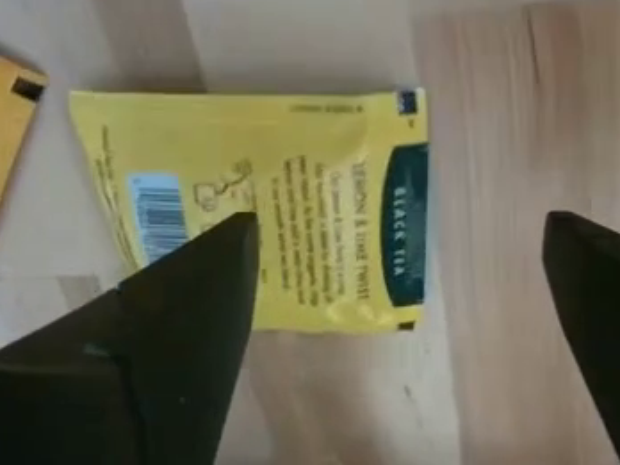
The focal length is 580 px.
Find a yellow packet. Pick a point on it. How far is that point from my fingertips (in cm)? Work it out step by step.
Where the fingertips would meet: at (415, 245), depth ≈ 10.9 cm
Yellow packet: at (310, 159), depth ≈ 12.3 cm
Ahead = object depth - fingertip depth = 12.3 - 10.9 = 1.4 cm
Right of the fingertips ≈ -2.1 cm
Down from the fingertips ≈ -1.6 cm
Total distance = √(ahead² + right² + down²) = √(1.4² + (-2.1)² + (-1.6)²) = 3.0 cm
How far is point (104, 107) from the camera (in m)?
0.124
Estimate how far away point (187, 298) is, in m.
0.071
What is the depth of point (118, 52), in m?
0.121
